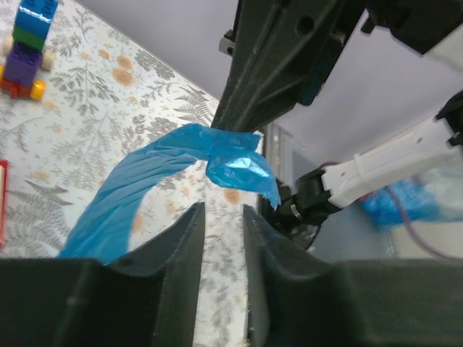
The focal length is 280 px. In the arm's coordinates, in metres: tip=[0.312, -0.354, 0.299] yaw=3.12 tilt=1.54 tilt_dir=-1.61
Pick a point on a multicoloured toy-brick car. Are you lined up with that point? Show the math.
Multicoloured toy-brick car: pixel (24, 50)
Spot straight below the gripper: (88, 308)
Offset right in the picture ≈ -0.176 m
Offset up in the picture ≈ 0.257 m
Picture right, in the arm's axes = (cos(yaw), sin(yaw)) = (cos(3.12), sin(3.12)) = (-1.000, 0.022)
Picture up, in the arm's axes = (-sin(yaw), cos(yaw)) = (-0.022, -1.000)
Move = offset right · picture right + offset up · picture up = -0.176 · (-1.000, 0.022) + 0.257 · (-0.022, -1.000) = (0.170, -0.261) m
Target = tip + move = (0.312, -0.354) + (0.170, -0.261) = (0.482, -0.615) m
Distance to move = √(0.170² + (-0.261)²) = 0.311 m
Lined up (within 0.02 m)? 0.311 ≥ 0.02, so no
